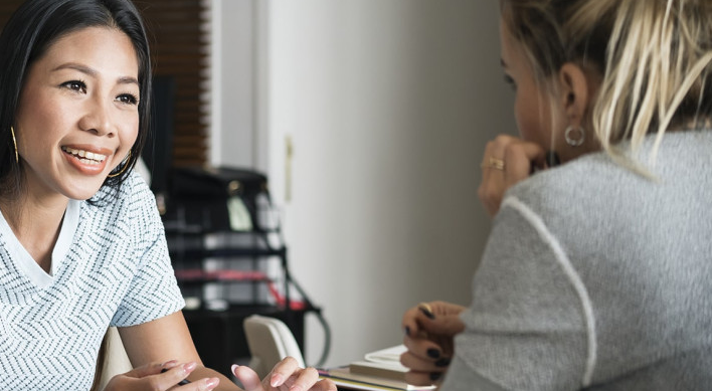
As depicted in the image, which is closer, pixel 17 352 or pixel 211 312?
pixel 17 352

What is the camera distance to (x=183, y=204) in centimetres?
392

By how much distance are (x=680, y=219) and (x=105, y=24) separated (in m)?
1.09

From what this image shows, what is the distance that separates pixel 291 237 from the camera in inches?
172

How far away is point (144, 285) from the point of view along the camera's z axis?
1.78 meters

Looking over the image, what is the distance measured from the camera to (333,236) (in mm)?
4403

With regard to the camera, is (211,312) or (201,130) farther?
(201,130)

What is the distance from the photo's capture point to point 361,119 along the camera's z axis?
4.41 m

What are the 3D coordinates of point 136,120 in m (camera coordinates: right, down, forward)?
(-0.35, -0.12, 1.77)

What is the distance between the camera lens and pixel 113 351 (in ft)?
5.98

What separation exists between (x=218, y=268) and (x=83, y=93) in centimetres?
262

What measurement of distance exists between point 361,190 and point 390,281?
0.37 meters

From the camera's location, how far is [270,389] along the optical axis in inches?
54.3

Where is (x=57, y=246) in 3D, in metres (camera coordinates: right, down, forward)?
(-0.45, 0.08, 1.68)

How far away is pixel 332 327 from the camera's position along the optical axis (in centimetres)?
442

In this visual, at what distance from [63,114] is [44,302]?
0.28 meters

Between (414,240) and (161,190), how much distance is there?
1.11 m

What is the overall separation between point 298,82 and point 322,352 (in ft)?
3.46

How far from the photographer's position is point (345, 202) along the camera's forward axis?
4.41m

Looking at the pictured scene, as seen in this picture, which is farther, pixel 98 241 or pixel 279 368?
pixel 98 241

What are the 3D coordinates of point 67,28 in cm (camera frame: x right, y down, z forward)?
(-43, -25, 166)

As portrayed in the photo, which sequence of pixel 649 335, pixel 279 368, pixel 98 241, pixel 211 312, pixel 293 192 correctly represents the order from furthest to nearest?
pixel 293 192, pixel 211 312, pixel 98 241, pixel 279 368, pixel 649 335

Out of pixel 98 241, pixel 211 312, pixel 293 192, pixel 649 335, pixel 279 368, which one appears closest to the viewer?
pixel 649 335
